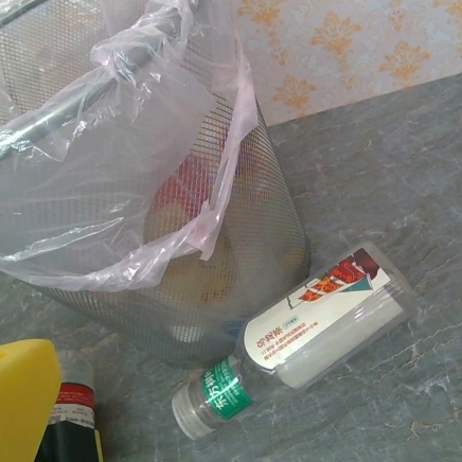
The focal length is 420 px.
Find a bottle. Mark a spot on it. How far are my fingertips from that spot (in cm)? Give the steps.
Where the fingertips would meet: pixel (264, 360), depth ≈ 9.3 cm
Bottle: pixel (344, 307), depth ≈ 30.1 cm
Ahead = object depth − fingertip depth = 30.1 − 9.3 = 20.8 cm
Right of the fingertips ≈ 5.9 cm
Down from the fingertips ≈ 4.0 cm
Distance = √(ahead² + right² + down²) = √(20.8² + 5.9² + 4.0²) = 22.0 cm
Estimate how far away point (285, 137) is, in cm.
56.3
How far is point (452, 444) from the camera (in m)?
0.279
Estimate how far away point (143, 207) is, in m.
0.212
